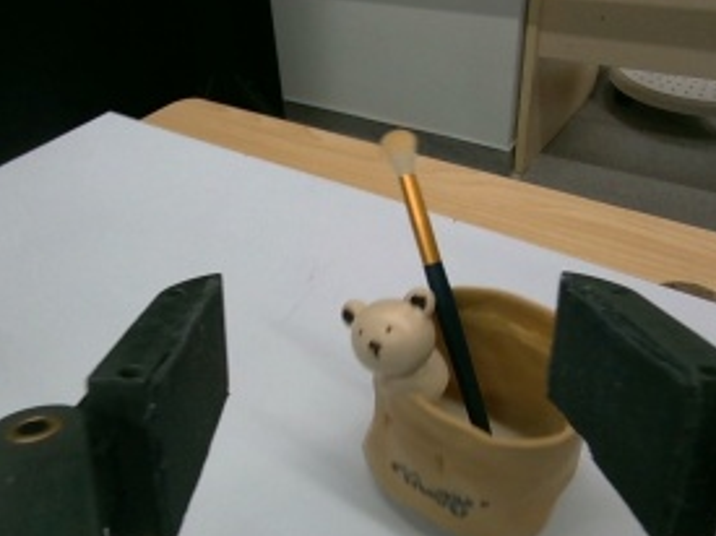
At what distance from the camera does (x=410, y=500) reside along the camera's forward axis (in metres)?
0.218

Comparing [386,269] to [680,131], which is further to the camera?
[680,131]

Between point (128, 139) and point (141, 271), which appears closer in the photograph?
point (141, 271)

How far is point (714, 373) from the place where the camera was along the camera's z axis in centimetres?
7.0

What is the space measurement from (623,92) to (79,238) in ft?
5.697

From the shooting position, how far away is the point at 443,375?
0.619 ft

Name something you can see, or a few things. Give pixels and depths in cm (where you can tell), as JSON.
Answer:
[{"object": "makeup brush", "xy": [430, 279]}, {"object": "tan holder", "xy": [475, 467], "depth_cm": 18.1}]

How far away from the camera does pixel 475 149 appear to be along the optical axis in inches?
62.04

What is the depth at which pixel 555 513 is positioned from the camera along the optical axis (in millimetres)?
228

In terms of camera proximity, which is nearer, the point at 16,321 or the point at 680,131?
the point at 16,321

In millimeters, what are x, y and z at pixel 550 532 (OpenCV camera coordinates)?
(75, 104, 222)

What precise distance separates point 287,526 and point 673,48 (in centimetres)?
131.6

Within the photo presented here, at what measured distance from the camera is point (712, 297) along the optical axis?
334 mm

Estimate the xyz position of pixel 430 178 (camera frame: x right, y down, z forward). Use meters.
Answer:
(0.059, -0.073, 0.467)

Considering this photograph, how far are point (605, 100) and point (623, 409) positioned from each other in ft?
6.560

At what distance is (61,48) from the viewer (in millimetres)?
1180

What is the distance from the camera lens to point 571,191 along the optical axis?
1.467 metres

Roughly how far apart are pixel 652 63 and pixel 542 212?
1043mm
